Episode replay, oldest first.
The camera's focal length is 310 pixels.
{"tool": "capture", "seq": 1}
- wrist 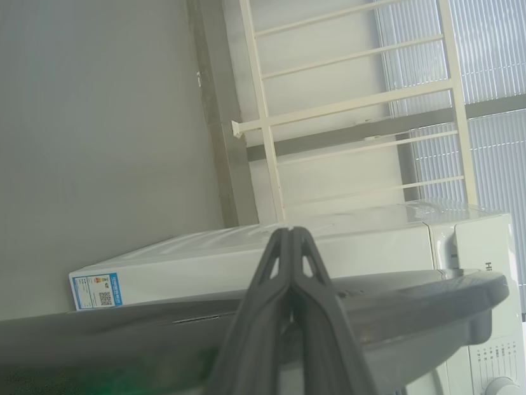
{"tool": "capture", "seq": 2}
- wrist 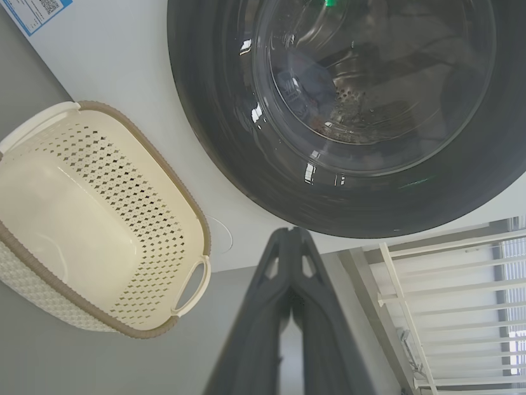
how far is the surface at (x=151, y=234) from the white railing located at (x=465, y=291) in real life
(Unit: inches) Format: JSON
{"answer_in": 65.9}

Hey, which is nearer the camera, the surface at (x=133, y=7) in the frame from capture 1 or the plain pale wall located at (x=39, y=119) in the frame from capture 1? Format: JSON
{"answer": "plain pale wall located at (x=39, y=119) in the frame from capture 1"}

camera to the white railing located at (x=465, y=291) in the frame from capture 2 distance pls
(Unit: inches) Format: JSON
{"answer_in": 61.4}

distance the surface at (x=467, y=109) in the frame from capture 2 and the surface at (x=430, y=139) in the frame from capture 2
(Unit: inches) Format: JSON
{"answer_in": 2.2}

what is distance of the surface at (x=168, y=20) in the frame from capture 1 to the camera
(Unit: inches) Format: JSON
{"answer_in": 42.9}

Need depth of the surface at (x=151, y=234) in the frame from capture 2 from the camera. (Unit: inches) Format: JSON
{"answer_in": 21.9}

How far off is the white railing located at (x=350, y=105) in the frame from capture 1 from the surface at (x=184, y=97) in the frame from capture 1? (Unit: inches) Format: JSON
{"answer_in": 23.7}

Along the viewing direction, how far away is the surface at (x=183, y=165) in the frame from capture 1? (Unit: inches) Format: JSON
{"answer_in": 40.6}

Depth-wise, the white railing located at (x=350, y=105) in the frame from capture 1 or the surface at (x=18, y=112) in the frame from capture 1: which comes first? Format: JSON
{"answer": "surface at (x=18, y=112) in the frame from capture 1"}

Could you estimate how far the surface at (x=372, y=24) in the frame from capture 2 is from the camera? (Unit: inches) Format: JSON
{"answer_in": 14.1}

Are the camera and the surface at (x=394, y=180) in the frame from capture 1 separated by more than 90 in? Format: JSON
{"answer": false}

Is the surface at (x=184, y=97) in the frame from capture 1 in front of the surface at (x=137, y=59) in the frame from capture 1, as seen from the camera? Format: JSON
{"answer": false}

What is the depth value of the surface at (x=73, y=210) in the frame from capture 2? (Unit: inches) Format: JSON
{"answer_in": 19.4}

